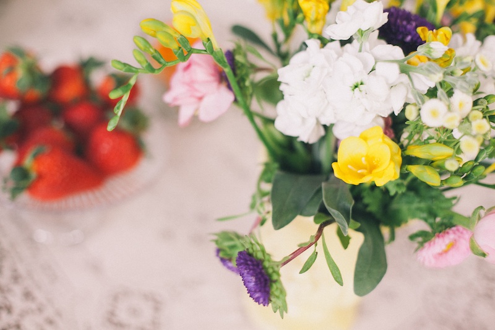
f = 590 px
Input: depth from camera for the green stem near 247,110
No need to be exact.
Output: approximately 37 cm
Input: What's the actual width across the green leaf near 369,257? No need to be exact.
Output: approximately 2 cm
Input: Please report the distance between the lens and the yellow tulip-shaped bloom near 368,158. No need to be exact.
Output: approximately 32 cm
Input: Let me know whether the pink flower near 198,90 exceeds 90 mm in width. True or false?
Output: false
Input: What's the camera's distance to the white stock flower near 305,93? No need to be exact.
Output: approximately 33 cm
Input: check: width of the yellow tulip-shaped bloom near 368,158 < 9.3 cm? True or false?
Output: true
